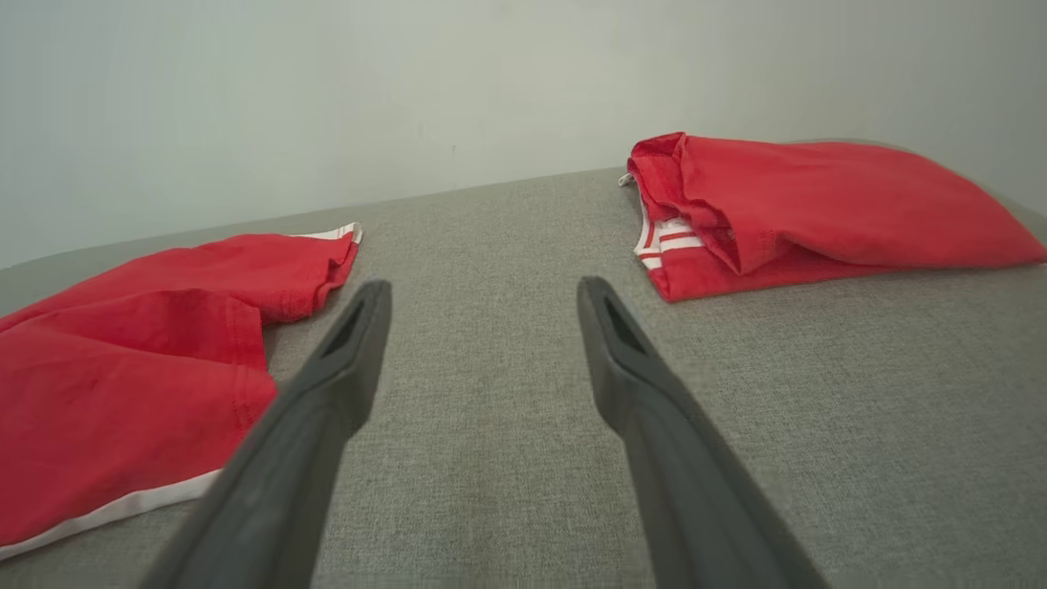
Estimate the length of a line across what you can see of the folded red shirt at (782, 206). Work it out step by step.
Physical span: about 19.7 cm
Edges: (645, 220), (978, 186)
Apparent span = sqrt((978 - 645)^2 + (220 - 186)^2) = 335 px
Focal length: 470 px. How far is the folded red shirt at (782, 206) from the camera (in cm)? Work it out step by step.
Distance = focal length * physical span / apparent span = 470 * 19.7 / 335 = 27.6 cm
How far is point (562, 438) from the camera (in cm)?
19.7
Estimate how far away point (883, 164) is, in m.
0.300
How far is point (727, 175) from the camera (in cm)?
29.9
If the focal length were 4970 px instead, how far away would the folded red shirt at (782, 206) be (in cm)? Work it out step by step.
Distance = focal length * physical span / apparent span = 4970 * 19.7 / 335 = 292.3 cm
